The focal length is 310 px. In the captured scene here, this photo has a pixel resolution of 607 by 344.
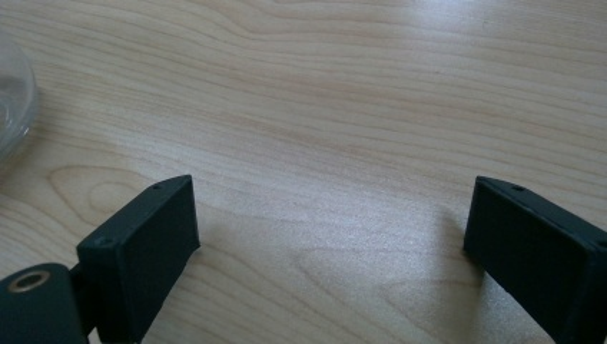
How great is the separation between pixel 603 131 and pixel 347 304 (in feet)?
0.384

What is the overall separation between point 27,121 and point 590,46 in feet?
0.787

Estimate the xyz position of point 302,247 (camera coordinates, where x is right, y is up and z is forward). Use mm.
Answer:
(0, -24, 101)

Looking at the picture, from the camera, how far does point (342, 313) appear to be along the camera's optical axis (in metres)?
0.091

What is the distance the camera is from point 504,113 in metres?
0.122

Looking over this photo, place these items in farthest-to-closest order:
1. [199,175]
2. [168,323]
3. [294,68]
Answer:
[294,68], [199,175], [168,323]

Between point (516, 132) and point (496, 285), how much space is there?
0.197 feet

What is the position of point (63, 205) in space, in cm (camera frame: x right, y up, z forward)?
(-8.5, -1.2, 11.0)

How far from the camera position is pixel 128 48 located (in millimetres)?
147

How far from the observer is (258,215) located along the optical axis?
0.348ft

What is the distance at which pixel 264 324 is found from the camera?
0.297 feet

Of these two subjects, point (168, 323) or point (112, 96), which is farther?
point (112, 96)

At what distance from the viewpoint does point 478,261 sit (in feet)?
0.317

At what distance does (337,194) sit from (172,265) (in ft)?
0.188

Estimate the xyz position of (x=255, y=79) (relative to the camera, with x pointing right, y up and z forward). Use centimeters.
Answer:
(-2.0, 4.0, 13.4)

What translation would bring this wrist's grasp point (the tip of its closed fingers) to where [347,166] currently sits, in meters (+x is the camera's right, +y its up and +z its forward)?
(0.007, 0.008, 0.001)

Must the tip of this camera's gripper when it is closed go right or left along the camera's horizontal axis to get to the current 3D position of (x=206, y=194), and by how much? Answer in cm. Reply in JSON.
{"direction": "left", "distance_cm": 4.3}

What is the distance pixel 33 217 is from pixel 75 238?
0.76 inches

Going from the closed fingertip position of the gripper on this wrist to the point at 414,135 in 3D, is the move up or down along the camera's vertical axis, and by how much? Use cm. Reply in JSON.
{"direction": "up", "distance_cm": 2.0}

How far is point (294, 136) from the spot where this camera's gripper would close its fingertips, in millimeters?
25

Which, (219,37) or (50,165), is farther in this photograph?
(219,37)

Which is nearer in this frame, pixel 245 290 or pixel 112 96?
pixel 245 290

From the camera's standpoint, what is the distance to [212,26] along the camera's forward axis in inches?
5.94

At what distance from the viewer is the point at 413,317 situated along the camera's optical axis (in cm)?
9.0

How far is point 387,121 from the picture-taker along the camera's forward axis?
122 millimetres

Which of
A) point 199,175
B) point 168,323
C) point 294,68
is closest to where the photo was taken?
point 168,323

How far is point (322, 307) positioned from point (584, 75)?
142mm
